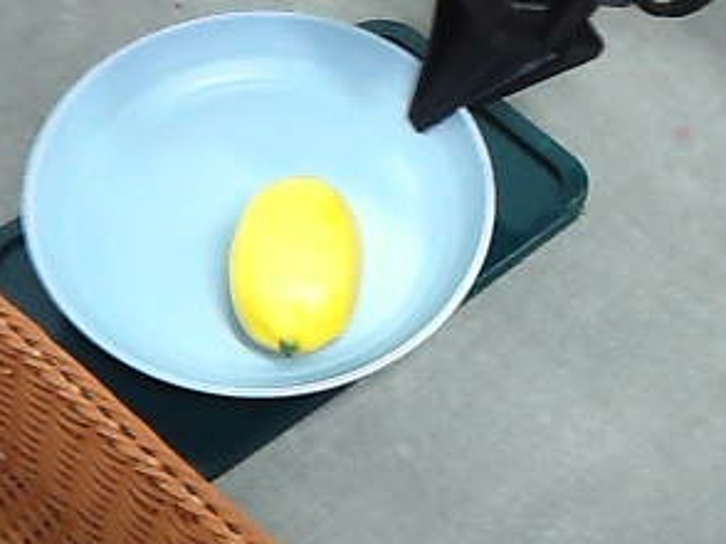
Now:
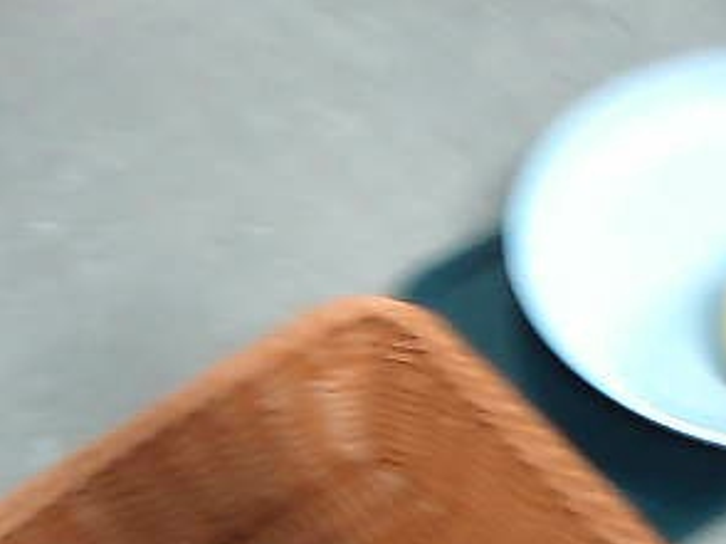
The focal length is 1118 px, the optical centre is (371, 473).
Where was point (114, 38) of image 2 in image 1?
out of view
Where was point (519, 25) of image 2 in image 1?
[85, 9]
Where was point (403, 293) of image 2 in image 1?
out of view
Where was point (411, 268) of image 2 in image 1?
out of view
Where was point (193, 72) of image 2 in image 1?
out of view
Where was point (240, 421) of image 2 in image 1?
out of view
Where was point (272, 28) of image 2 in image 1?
out of view
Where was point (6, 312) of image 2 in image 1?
out of view
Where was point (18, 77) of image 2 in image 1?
out of view
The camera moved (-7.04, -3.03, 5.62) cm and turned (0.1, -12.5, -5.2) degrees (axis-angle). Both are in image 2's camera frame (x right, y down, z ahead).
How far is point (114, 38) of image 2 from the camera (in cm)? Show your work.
In image 1: out of view, so can't triangulate
Depth by eye ≈ 59.9 cm
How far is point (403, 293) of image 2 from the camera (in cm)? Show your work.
In image 1: out of view, so can't triangulate
Depth by eye ≈ 48.7 cm
